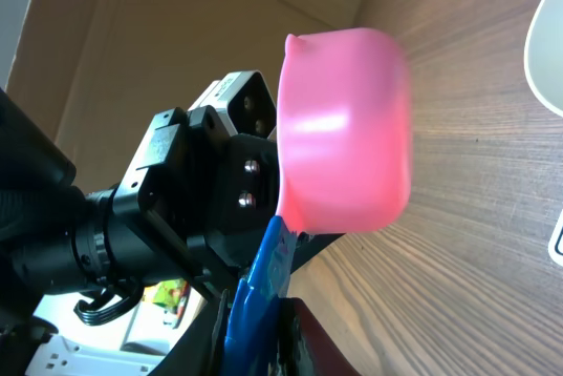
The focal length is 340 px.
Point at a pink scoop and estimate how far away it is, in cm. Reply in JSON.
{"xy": [342, 120], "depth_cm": 9.6}
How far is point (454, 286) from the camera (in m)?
0.319
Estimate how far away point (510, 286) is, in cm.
27.1
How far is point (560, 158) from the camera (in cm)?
27.0
